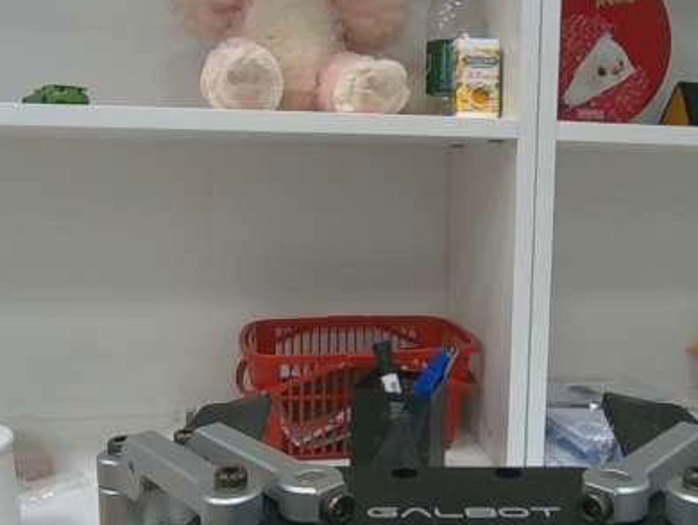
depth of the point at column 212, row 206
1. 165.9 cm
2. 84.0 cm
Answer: 2
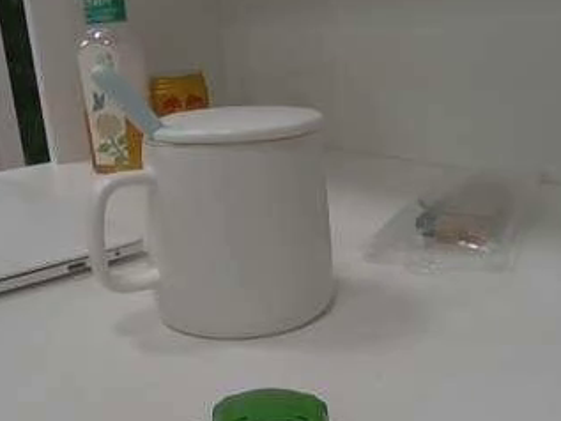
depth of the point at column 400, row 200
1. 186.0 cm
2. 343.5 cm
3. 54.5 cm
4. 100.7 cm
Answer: 3
